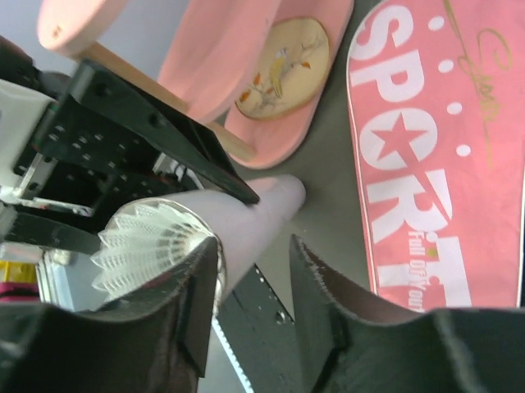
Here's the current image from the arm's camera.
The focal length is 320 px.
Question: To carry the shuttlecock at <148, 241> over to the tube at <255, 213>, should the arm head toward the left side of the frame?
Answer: No.

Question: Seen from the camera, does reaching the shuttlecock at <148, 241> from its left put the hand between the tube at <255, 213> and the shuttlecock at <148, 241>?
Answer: No.

